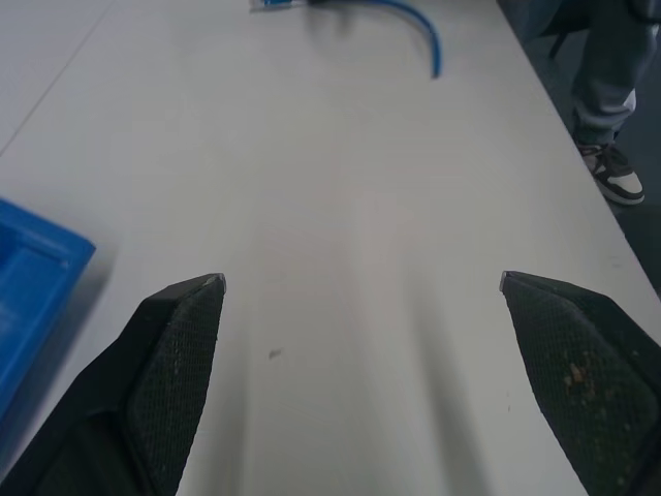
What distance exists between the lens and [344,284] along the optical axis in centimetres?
19.8

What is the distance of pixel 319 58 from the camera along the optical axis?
317 millimetres

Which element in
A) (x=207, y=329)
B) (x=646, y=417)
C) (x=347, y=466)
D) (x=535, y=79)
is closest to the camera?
(x=646, y=417)

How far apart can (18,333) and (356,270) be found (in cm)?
15.0

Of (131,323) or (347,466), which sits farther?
(347,466)

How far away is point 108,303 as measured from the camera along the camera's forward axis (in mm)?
210

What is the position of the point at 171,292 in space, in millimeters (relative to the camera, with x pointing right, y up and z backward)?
(-33, -9, -84)

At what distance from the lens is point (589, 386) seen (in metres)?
0.069

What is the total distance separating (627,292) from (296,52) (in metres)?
0.282

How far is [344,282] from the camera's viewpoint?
0.652 feet

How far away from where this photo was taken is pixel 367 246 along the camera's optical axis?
0.685 feet

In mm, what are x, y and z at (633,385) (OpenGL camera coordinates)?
(45, -20, -60)

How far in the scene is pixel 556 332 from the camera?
0.079m

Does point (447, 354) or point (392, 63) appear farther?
point (392, 63)

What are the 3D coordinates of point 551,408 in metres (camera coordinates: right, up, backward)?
(0.044, -0.032, -0.081)

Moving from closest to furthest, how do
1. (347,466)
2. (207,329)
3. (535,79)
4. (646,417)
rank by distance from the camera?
(646,417), (207,329), (347,466), (535,79)

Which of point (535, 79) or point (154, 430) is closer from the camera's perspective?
point (154, 430)

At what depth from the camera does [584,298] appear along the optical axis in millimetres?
77

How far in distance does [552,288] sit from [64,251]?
0.201m

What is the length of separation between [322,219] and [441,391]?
0.351ft

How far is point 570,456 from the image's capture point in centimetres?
7.5

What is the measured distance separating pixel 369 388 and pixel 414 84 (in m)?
0.211
